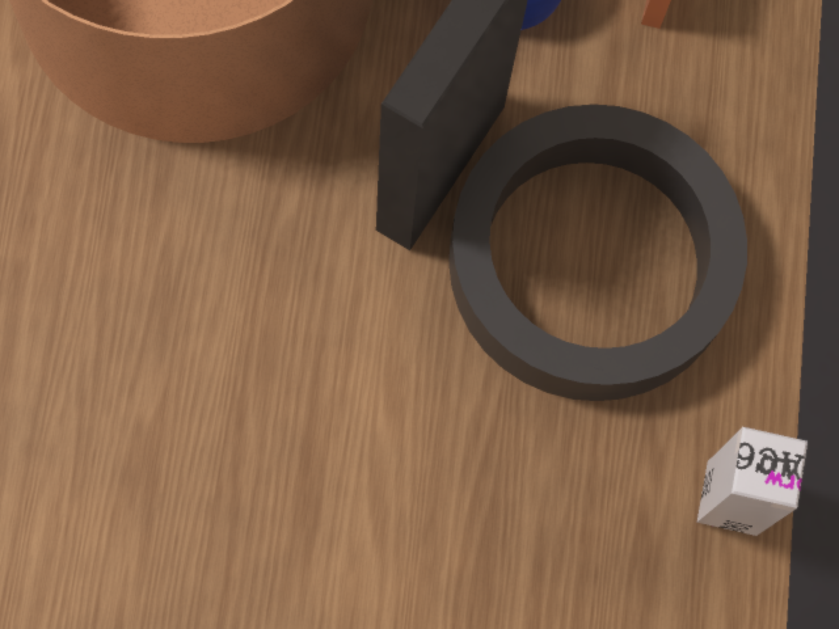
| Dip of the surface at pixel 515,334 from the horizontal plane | 0° |
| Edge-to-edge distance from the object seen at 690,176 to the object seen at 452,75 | 0.6 centimeters |
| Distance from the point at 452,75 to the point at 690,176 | 12.7 centimeters |
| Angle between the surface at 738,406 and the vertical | 90° |
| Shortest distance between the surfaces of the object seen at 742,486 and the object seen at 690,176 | 3.1 centimeters |
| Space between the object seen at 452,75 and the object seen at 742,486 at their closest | 12.7 centimeters |
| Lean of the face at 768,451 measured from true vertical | 90° |
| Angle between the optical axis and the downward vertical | 16° |
